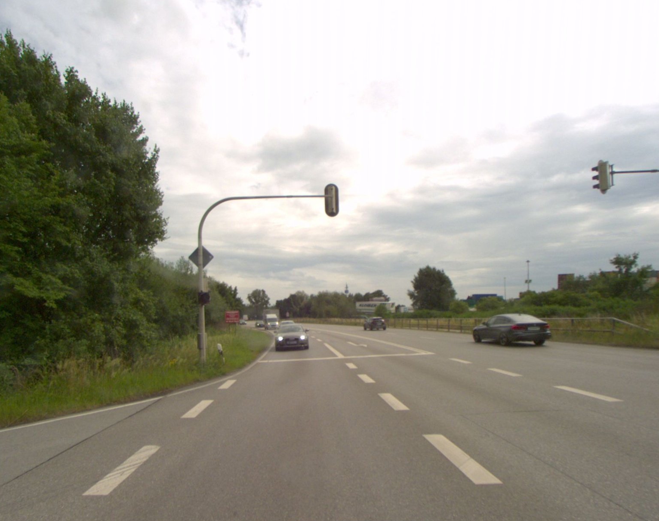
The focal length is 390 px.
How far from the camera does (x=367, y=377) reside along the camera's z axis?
425 inches

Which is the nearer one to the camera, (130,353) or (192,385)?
(192,385)

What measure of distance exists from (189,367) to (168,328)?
678 inches

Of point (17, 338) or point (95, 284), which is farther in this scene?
point (95, 284)

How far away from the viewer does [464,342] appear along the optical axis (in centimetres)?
2172

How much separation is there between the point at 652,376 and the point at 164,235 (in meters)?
15.9

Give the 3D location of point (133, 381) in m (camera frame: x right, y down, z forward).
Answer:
(-4.64, 2.81, 8.53)

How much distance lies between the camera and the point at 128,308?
14.3 metres

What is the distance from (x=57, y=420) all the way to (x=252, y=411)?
11.9 ft

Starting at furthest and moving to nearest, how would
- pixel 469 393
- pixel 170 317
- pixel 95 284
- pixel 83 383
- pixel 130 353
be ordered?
pixel 170 317 → pixel 130 353 → pixel 95 284 → pixel 83 383 → pixel 469 393

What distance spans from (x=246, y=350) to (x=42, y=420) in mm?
14050

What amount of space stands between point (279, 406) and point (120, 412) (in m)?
3.28

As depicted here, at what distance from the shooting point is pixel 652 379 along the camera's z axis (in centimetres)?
943

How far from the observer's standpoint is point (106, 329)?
1244cm

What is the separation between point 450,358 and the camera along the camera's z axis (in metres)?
14.8

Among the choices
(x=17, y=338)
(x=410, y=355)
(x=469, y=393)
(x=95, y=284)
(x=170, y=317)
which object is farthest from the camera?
(x=170, y=317)

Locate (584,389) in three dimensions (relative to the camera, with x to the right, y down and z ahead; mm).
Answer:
(5187, 2673, 8130)

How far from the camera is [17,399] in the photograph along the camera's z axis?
24.0ft

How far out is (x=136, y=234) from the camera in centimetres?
1449

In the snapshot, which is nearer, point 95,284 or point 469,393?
point 469,393

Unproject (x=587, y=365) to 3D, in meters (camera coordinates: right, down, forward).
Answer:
(7.50, 3.13, 11.75)

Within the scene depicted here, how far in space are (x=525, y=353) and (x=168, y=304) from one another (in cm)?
2073

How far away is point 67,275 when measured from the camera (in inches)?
413
